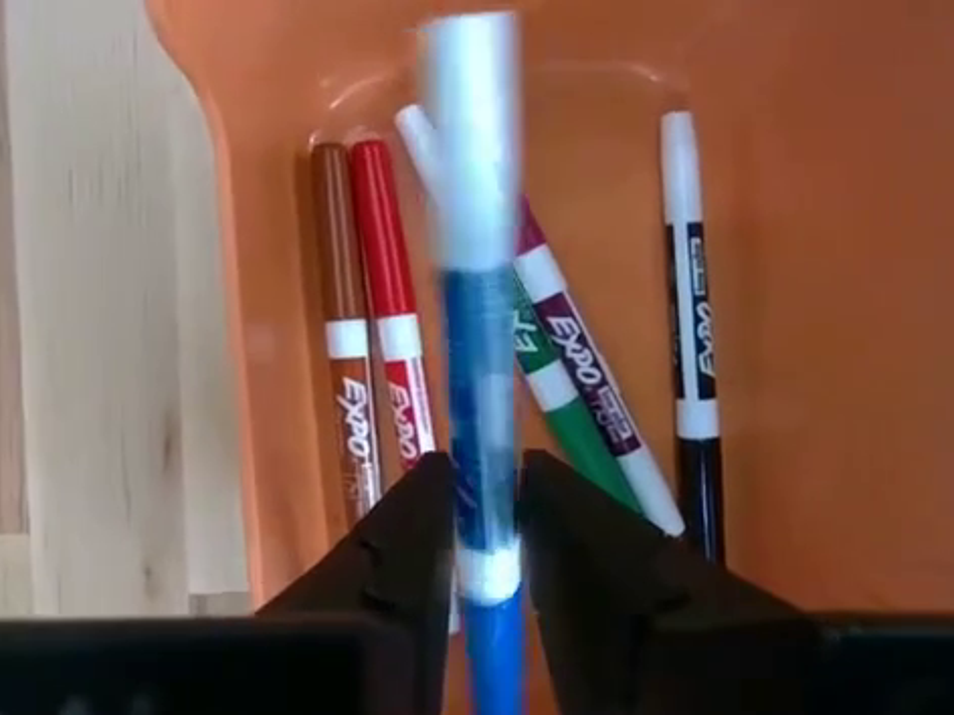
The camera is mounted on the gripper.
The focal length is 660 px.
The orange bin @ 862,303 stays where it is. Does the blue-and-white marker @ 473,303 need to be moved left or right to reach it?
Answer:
Right
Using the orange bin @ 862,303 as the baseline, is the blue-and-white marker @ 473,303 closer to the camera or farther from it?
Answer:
Closer
